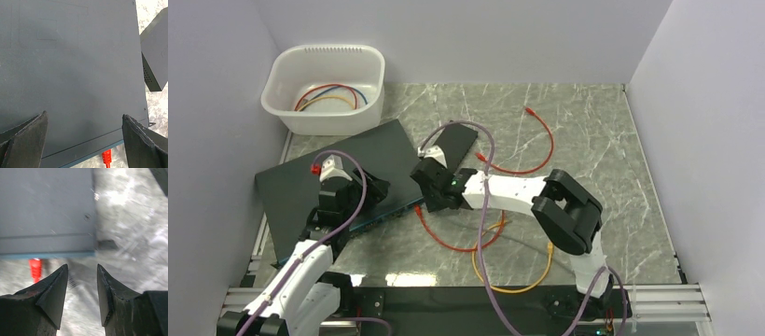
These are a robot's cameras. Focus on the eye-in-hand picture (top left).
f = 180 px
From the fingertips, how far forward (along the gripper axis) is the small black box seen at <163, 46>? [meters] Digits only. 0.203
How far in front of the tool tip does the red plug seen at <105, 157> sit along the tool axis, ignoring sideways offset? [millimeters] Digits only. 8
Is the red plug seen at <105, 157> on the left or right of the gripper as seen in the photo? right
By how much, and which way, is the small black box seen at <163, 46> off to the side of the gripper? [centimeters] 14.0 right
